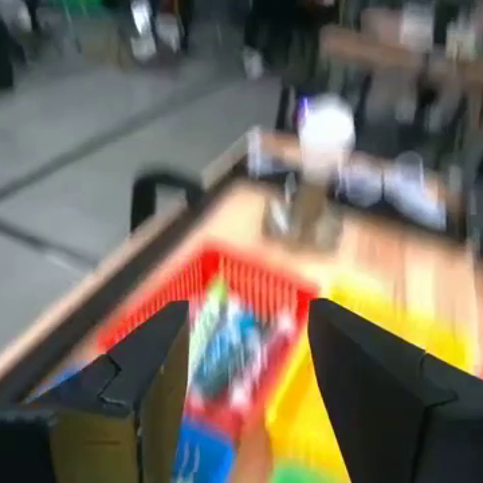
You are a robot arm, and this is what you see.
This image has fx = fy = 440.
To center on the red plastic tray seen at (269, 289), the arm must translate right.
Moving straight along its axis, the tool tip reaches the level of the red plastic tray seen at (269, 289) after 0.25 m.
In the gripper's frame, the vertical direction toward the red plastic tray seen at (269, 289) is down.
